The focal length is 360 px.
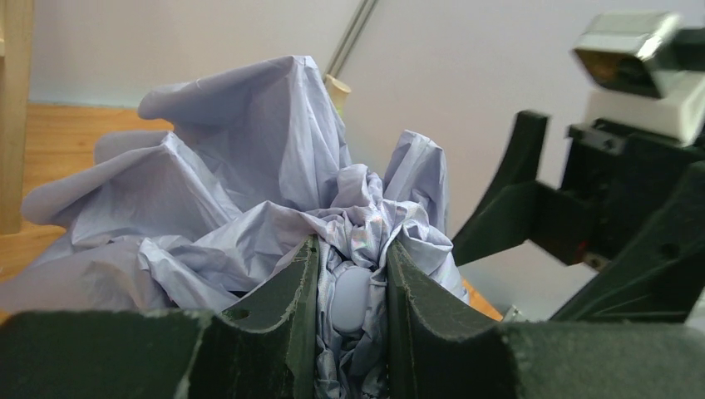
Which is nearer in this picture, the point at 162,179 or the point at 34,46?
the point at 162,179

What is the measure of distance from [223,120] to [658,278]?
0.241 meters

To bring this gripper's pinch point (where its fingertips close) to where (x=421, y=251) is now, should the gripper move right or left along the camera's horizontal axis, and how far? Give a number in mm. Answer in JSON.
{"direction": "right", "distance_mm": 26}

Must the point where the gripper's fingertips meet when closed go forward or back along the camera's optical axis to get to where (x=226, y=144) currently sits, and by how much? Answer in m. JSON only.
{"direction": "forward", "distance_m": 0.050}

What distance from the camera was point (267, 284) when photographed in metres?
0.094

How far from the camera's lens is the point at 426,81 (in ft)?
2.761

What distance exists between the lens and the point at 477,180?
808 mm

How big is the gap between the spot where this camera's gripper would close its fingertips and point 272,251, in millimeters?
36

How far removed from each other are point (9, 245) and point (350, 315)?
1.432 ft

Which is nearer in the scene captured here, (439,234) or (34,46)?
(439,234)

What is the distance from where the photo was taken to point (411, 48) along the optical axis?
85.1 centimetres

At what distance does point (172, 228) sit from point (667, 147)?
25.4cm

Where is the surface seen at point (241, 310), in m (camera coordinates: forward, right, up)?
(0.076, -0.025, -0.023)

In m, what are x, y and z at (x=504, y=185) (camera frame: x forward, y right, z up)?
(0.245, 0.099, 0.012)

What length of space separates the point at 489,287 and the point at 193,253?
2.593ft

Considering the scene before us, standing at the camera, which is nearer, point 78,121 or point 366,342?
point 366,342

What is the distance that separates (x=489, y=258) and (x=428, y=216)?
719 mm

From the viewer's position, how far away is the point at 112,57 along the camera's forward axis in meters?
0.588

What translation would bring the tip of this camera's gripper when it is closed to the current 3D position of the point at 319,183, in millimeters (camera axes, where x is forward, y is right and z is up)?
(18, -17, 27)

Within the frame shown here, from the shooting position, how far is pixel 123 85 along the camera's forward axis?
63.0cm

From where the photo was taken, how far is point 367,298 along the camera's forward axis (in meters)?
0.118

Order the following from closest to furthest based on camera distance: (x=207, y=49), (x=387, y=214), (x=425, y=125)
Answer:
(x=387, y=214), (x=207, y=49), (x=425, y=125)

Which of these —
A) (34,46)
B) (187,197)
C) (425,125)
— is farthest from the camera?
(425,125)

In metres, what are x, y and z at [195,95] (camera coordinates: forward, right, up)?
(0.190, -0.087, 0.057)

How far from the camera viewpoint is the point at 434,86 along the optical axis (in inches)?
32.77

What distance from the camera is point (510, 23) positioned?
2.361 ft

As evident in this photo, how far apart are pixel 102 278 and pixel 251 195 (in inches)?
3.04
